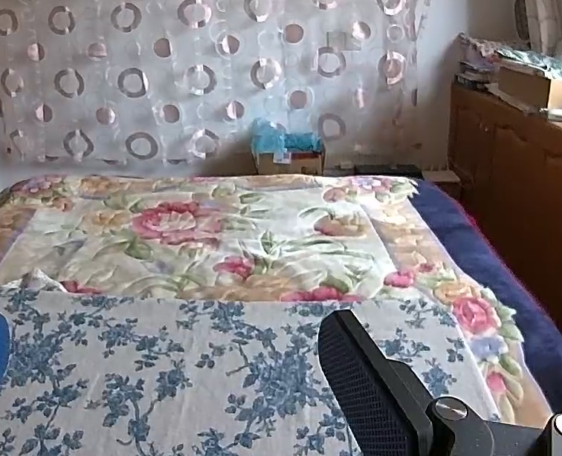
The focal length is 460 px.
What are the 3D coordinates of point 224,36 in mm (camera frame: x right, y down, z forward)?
(-224, -844, 1897)

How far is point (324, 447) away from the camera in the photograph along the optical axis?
0.982 ft

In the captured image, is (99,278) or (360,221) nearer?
(99,278)

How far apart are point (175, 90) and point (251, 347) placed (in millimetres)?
1791

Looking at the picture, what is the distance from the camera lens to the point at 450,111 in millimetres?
2119

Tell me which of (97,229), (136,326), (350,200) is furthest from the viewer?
(350,200)

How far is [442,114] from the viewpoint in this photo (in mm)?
2120

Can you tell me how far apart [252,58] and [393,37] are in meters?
0.666

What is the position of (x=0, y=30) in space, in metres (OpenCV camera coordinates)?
(-1.285, -0.941, 1.727)

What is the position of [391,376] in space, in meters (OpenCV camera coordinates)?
(0.024, 0.030, 0.091)

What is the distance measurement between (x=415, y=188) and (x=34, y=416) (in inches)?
53.73

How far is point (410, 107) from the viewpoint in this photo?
208.7 cm

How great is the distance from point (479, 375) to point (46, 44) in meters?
2.127

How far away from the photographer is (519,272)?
1584 millimetres

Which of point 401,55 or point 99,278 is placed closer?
point 99,278

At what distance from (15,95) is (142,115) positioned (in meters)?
0.647

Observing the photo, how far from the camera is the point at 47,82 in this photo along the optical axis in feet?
6.138

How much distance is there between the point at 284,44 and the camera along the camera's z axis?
76.47 inches

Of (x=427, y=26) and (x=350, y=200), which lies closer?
(x=350, y=200)

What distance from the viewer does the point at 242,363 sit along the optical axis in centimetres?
37.5

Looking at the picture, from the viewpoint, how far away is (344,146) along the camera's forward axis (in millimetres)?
2136

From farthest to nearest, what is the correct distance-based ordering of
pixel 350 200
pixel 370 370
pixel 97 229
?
pixel 350 200 → pixel 97 229 → pixel 370 370

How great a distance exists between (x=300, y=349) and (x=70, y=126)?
77.19 inches
